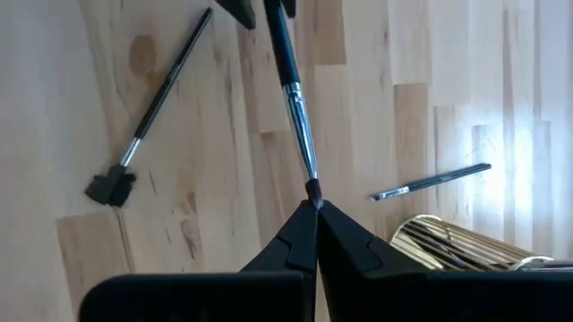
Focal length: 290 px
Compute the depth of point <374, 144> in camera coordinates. About 25.7 cm from the camera.
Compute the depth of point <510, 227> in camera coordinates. About 31.8 cm from the camera.
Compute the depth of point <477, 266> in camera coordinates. About 21.6 cm from the camera.
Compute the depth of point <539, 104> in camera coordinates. About 31.6 cm from the camera.
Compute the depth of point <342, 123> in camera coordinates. About 24.6 cm from the camera.
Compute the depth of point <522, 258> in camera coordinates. About 19.7 cm from the camera.
